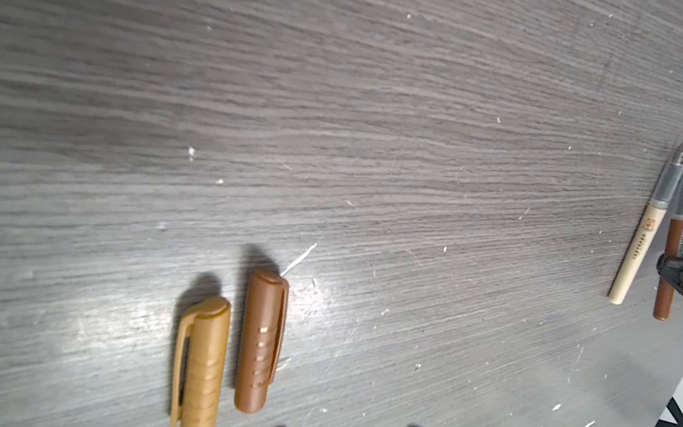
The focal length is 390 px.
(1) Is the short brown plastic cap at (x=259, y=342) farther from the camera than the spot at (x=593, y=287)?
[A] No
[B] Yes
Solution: [A]
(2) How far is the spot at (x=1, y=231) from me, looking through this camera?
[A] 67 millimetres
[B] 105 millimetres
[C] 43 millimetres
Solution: [B]
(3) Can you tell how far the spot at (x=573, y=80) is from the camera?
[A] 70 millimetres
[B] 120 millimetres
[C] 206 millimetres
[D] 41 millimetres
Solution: [C]
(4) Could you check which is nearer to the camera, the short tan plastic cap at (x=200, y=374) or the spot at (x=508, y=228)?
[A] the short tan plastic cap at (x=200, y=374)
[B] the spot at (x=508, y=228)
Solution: [A]
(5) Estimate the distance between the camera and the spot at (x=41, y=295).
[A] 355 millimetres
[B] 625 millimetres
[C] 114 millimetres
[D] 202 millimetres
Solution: [C]
